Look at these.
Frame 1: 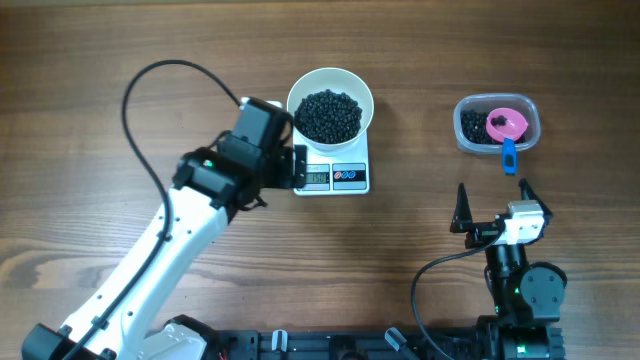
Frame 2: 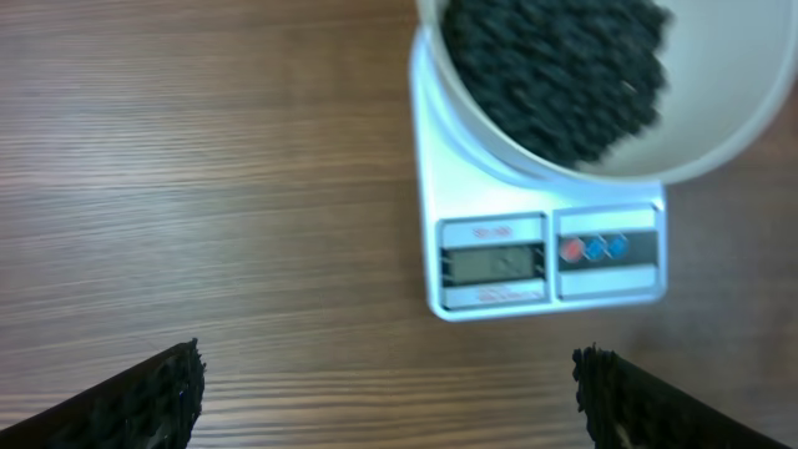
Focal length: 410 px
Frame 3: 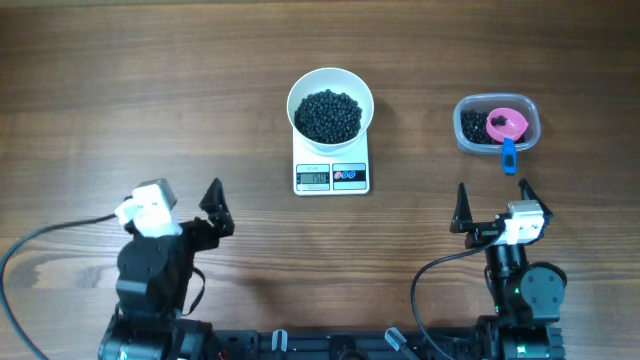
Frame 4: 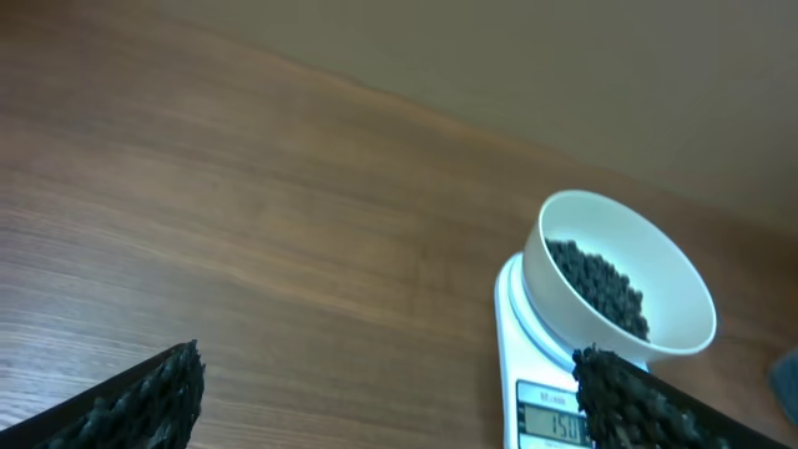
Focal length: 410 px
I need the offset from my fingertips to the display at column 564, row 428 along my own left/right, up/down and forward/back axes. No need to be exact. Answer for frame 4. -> 130 mm to the right, 211 mm down, 144 mm forward
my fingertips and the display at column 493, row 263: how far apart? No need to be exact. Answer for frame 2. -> 162 mm
